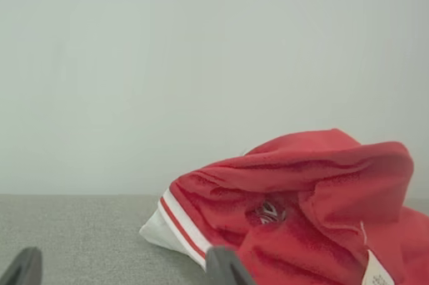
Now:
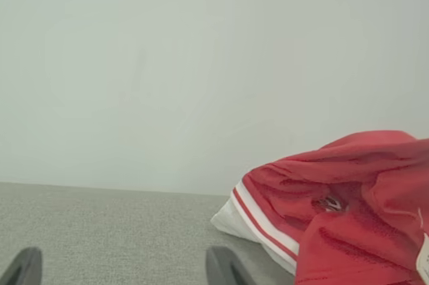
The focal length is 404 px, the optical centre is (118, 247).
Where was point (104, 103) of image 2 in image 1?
[22, 96]
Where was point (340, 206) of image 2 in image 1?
[276, 213]
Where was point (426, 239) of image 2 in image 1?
[371, 257]
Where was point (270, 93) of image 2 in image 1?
[200, 82]
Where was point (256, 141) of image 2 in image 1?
[189, 133]
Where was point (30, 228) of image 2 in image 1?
out of view
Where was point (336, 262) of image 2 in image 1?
out of view
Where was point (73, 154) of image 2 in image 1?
out of view
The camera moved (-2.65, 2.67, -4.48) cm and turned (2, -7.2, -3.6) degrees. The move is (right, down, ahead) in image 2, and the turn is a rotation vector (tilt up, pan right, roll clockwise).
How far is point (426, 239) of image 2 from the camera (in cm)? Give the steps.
Same point in image 1: (371, 257)
Lens distortion: too large to triangulate
Depth by eye: about 24.2 cm
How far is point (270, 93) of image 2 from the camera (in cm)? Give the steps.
Same point in image 1: (200, 82)
Lens distortion: small
Without the rotation = (200, 82) rotated by (-2, 7.2, 3.6) degrees = (263, 100)
Shift in x = 263 - 270 = -7 px, too small to triangulate
Depth by eye: about 57.9 cm
